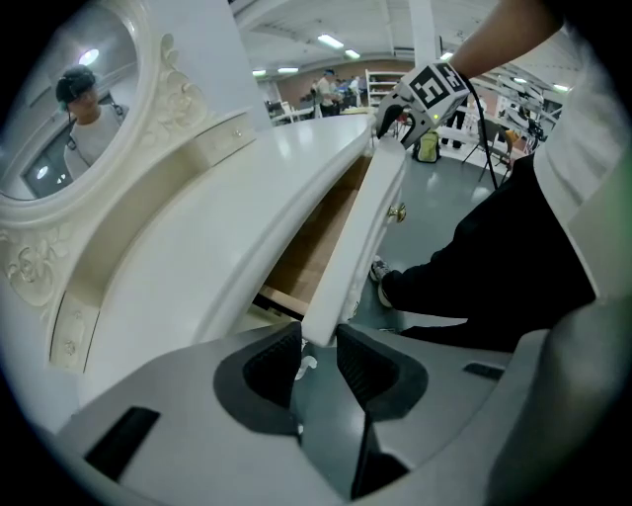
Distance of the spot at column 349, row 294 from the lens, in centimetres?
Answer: 10.6
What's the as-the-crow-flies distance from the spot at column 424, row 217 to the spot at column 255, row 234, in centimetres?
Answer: 132.4
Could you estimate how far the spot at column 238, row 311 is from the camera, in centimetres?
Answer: 8.2
